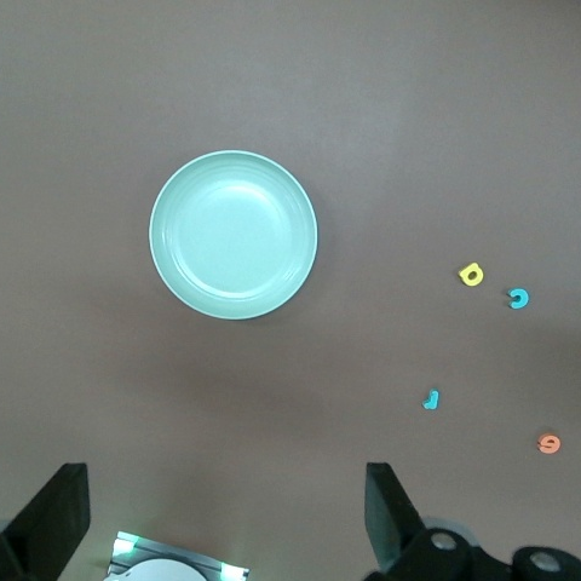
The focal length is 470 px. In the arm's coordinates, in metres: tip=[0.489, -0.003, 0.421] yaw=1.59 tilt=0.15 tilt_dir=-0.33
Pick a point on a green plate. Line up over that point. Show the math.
Green plate: at (234, 236)
Going straight down, the gripper lands at: (266, 269)
Error right in the image ≈ -0.038 m
Error up in the image ≈ 0.041 m
Image right, in the arm's axes = (cos(yaw), sin(yaw)) = (cos(1.59), sin(1.59)) = (-0.019, 1.000)
Image up, in the arm's axes = (-sin(yaw), cos(yaw)) = (-1.000, -0.019)
Move = error right · image right + error up · image up = -0.038 · (-0.019, 1.000) + 0.041 · (-1.000, -0.019) = (-0.040, -0.039) m
New position = tip + move = (0.489, -0.003) + (-0.040, -0.039) = (0.449, -0.042) m
Length of the move = √((-0.040)² + (-0.039)²) = 0.056 m
Lined up already (within 0.02 m)? 0.056 ≥ 0.02, so no
